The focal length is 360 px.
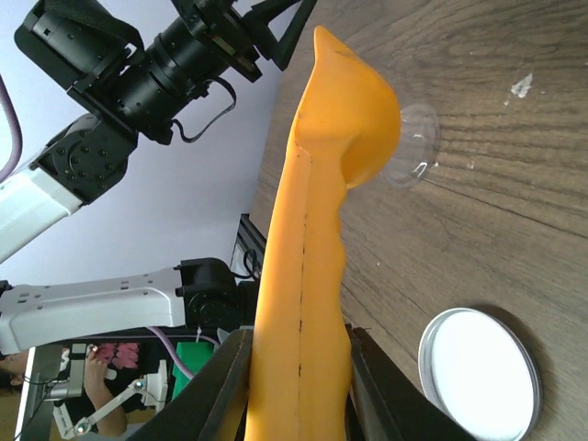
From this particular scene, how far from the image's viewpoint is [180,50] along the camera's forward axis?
0.295 metres

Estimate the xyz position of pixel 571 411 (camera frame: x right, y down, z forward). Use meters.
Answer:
(0.148, 0.102, 0.189)

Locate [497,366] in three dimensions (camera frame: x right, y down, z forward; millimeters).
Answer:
(130, 92, 224)

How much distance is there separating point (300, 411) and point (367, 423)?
15 mm

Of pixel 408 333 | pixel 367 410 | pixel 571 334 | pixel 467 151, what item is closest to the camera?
pixel 367 410

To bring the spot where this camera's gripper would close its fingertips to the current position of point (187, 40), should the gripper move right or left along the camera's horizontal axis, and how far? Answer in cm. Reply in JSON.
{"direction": "left", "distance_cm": 8.7}

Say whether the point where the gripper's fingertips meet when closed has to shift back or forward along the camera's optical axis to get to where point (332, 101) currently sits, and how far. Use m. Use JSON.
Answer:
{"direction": "forward", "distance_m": 0.048}

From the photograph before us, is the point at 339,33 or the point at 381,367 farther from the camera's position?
the point at 339,33

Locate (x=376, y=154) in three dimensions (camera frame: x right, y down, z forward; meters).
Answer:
(0.035, -0.027, 0.150)

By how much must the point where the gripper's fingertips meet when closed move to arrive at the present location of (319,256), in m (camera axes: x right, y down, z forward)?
(0.006, -0.024, 0.005)

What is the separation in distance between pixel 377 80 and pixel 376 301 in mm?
240

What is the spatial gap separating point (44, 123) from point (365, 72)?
0.662 metres

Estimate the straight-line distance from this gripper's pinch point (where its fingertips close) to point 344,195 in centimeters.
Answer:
5.2

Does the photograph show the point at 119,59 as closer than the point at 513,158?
No

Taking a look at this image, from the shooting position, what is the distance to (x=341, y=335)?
88 millimetres

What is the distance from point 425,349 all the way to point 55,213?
349 millimetres

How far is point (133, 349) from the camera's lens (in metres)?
1.403

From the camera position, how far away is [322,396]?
3.11 inches

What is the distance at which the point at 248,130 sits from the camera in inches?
29.11

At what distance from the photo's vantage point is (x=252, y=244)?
2.285 feet

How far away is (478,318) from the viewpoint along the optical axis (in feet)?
0.788

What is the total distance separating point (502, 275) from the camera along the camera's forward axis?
23.3cm

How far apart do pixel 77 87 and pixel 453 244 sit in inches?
13.01

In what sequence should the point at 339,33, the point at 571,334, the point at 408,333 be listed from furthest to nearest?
1. the point at 339,33
2. the point at 408,333
3. the point at 571,334

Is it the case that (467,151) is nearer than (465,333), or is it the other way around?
(465,333)

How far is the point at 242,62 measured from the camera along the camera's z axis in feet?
1.046

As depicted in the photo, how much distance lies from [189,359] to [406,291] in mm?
616
